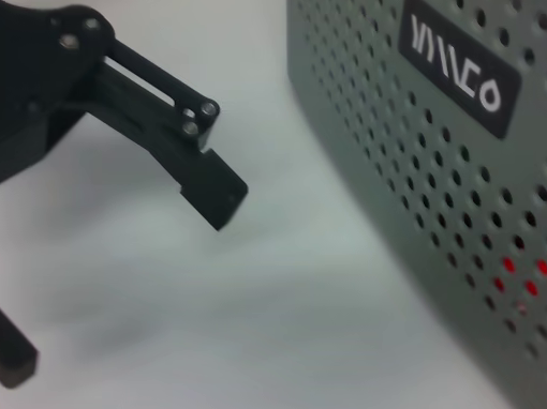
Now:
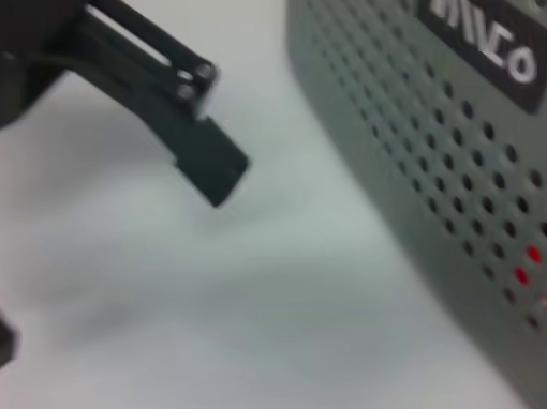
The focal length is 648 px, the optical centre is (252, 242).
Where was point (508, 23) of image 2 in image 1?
[477, 58]
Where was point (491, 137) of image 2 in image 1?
[467, 159]
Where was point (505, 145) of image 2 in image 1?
[479, 166]
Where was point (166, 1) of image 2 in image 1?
[175, 33]
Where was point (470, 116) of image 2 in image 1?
[448, 140]
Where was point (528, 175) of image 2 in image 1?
[500, 193]
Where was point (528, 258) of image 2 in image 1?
[503, 268]
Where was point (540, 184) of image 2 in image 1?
[510, 201]
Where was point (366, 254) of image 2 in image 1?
[362, 266]
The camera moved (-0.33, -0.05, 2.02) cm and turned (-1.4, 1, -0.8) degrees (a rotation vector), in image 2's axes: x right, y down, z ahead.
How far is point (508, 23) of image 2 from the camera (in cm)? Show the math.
Match in image 1: (477, 58)
Lens distortion: small
Without the rotation = (477, 58) rotated by (1.4, -1, 0.8) degrees = (469, 45)
Parallax in x = 469 − 508 = -39 px
Pixels from centre = 469 − 252 = 217 px
Depth = (focal length × move right − pixels from centre × move ahead) / parallax = (648 × (-0.33) − 217 × 2.02) / (-39) = (-213.84 − 438.34) / (-39) = -652.18 / (-39) = 16.7 cm
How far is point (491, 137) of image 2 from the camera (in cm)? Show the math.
Match in image 1: (467, 159)
Lens distortion: small
Without the rotation = (467, 159) rotated by (1.4, -1, 0.8) degrees = (456, 146)
Parallax in x = 456 − 491 = -35 px
Pixels from centre = 456 − 252 = 204 px
Depth = (focal length × move right − pixels from centre × move ahead) / parallax = (648 × (-0.33) − 204 × 2.02) / (-35) = (-213.84 − 412.08) / (-35) = -625.92 / (-35) = 17.9 cm
